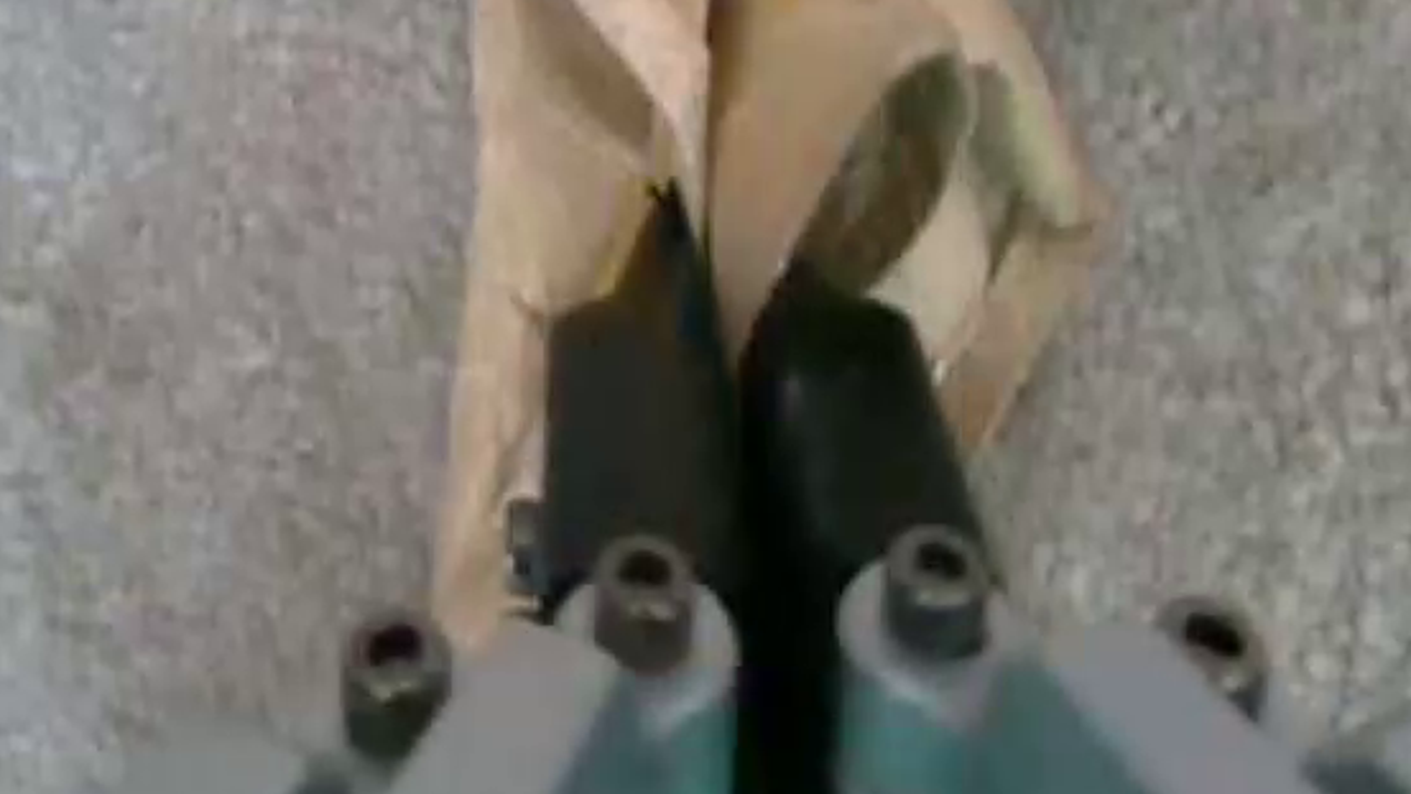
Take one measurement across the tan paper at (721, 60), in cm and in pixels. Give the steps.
Physical size ≈ 5.8 cm
Opposite edges: (476, 65), (1035, 55)
Apparent size = √((1035 − 476)² + (65 − 55)²) = 559 px
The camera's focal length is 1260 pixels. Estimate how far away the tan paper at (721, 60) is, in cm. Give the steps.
Depth = focal length × physical size ÷ apparent size = 1260 × 5.8 ÷ 559 = 13.1 cm
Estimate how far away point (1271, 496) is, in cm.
14.3
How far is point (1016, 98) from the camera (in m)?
0.13
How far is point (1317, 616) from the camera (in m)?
0.14
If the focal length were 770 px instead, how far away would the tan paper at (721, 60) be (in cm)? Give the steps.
Depth = focal length × physical size ÷ apparent size = 770 × 5.8 ÷ 559 = 8.0 cm
